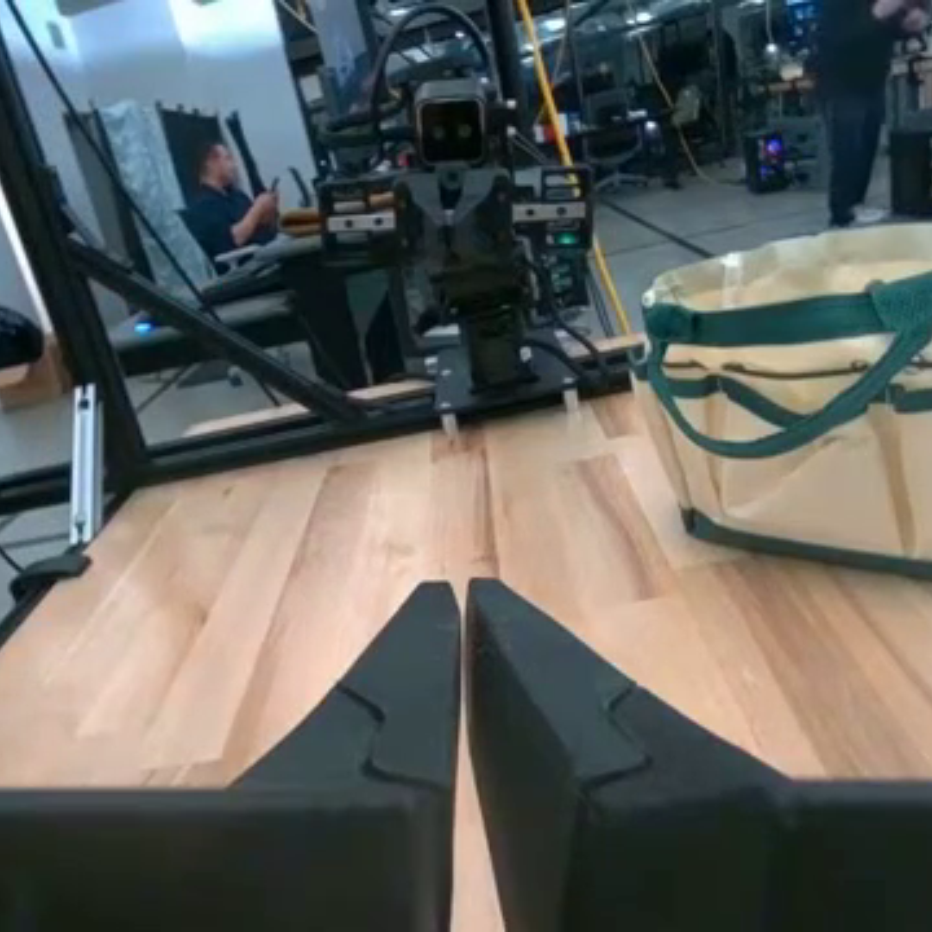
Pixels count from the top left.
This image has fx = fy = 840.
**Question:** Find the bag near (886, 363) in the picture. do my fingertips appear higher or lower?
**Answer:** Lower.

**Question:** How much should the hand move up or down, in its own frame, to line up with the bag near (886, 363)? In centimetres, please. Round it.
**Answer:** Down: 2 centimetres.

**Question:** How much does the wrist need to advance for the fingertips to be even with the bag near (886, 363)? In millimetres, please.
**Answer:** 238 millimetres.

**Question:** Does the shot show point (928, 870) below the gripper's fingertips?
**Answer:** Yes.

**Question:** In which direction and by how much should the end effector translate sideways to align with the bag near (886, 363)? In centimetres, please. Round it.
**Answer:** Right: 20 centimetres.

